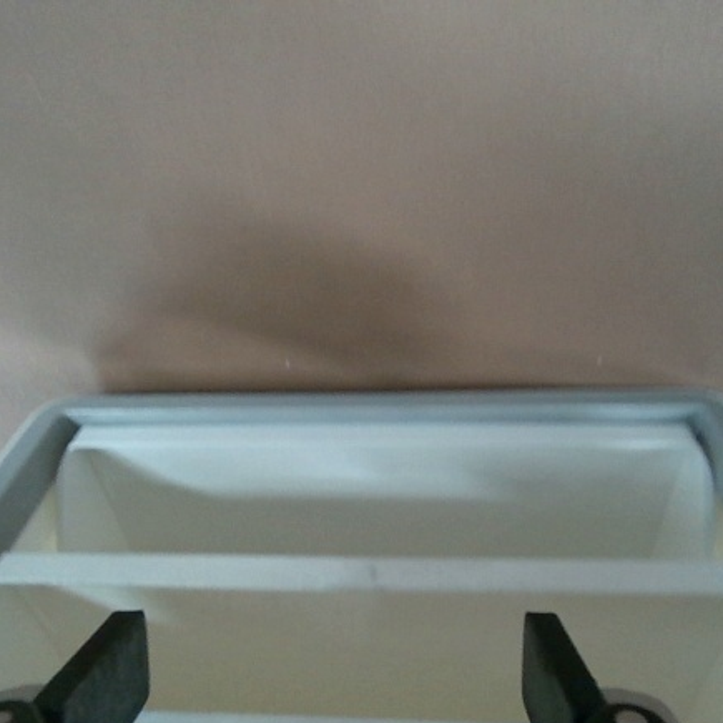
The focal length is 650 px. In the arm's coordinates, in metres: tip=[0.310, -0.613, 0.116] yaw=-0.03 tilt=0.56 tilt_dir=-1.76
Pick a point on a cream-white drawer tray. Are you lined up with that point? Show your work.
Cream-white drawer tray: pixel (373, 499)
Going straight down, the gripper lands at: (378, 372)
Gap right in the picture ~ -0.001 m
Gap up in the picture ~ -0.047 m
Picture right, in the arm's axes = (cos(yaw), sin(yaw)) = (cos(-0.03), sin(-0.03)) = (1.000, -0.030)
Picture up, in the arm's axes = (-sin(yaw), cos(yaw)) = (0.030, 1.000)
Move = gap right * picture right + gap up * picture up = -0.001 * (1.000, -0.030) + (-0.047) * (0.030, 1.000) = (-0.002, -0.047) m
New position = tip + move = (0.310, -0.613) + (-0.002, -0.047) = (0.308, -0.660) m
Distance to move = sqrt((-0.002)**2 + (-0.047)**2) = 0.047 m
Lined up (within 0.02 m)? 0.047 >= 0.02, so no
